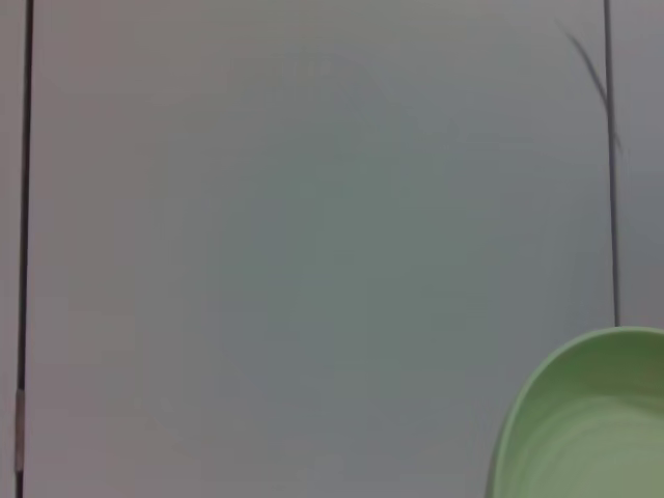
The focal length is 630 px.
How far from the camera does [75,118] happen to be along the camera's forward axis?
380 mm

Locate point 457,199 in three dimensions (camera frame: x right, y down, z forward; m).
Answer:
(0.099, -0.039, 0.475)

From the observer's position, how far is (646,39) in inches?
21.82

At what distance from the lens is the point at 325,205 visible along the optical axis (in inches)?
17.12

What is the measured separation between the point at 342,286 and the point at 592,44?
1.000ft

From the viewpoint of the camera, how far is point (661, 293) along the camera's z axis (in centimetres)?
54.2

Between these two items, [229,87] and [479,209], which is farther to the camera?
[479,209]

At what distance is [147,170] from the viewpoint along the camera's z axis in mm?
393

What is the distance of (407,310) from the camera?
454 mm

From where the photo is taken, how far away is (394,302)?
451mm

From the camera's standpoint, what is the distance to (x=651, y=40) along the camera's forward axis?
55.6cm

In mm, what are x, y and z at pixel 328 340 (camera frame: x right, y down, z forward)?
(2, 61, 430)

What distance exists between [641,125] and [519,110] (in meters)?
0.126

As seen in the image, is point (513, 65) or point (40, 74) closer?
point (40, 74)

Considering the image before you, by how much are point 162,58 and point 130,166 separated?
0.072 meters

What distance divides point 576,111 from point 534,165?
6.4 cm

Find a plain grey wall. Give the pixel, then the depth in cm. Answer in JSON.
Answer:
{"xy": [312, 208], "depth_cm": 43.1}
